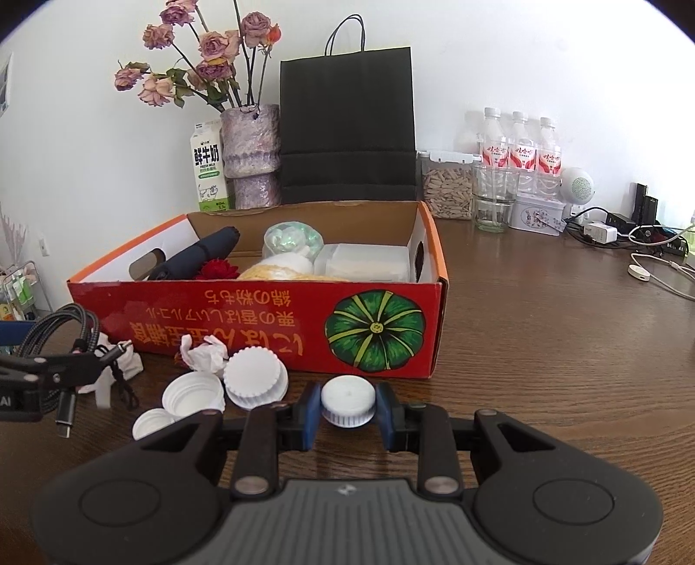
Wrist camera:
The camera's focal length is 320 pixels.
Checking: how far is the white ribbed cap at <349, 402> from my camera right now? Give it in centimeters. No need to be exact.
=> Roughly 13 cm from the viewpoint.
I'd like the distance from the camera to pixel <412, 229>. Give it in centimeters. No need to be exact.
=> 38 cm from the camera.
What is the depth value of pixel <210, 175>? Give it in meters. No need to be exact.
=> About 0.62 m from the camera.
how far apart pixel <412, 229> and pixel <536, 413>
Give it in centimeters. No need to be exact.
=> I get 27 cm.
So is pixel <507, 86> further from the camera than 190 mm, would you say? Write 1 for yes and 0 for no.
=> 1
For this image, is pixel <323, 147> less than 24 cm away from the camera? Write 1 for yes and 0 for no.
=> 0
